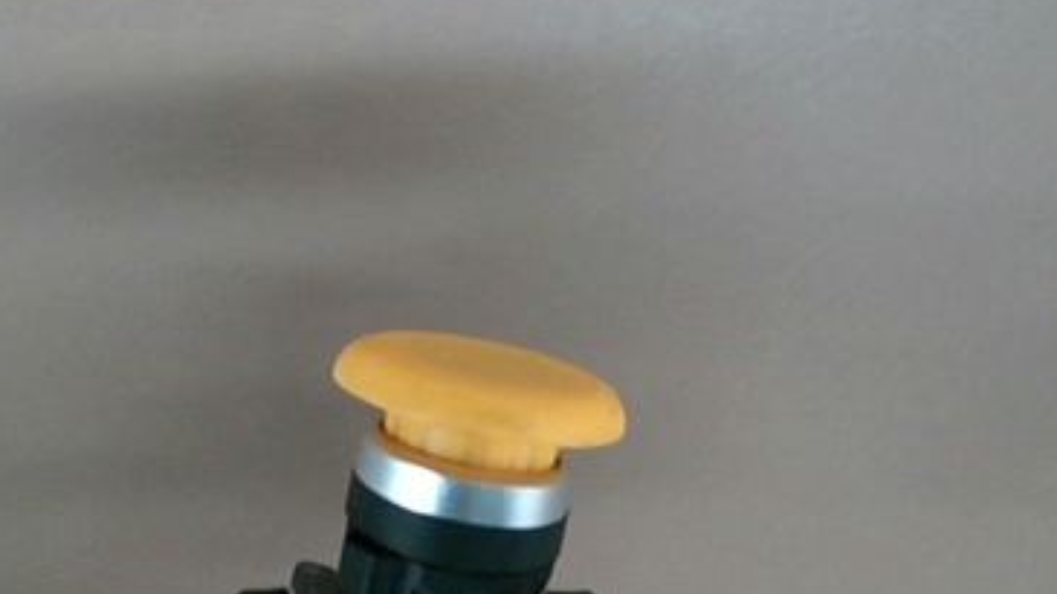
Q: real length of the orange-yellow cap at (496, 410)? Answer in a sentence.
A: At its longest, the orange-yellow cap at (496, 410) measures roughly 3.8 cm.
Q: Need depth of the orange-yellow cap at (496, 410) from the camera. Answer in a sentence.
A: The distance from the camera to the orange-yellow cap at (496, 410) comes out to 14.2 cm.
